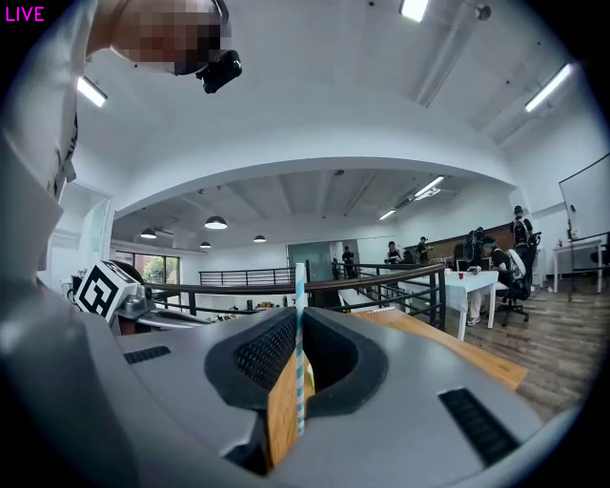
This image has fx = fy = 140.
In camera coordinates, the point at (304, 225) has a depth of 6.44 meters.
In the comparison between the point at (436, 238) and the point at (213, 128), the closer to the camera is the point at (213, 128).
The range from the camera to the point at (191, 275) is 6.20 meters.
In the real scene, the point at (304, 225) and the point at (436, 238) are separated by 5.35 meters, point to point.
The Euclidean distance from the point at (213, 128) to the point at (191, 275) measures 7.42 meters.
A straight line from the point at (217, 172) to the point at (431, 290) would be 2.61 meters long.
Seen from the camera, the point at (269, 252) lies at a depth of 6.53 meters.
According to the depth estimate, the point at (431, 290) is 1.18 meters from the camera.
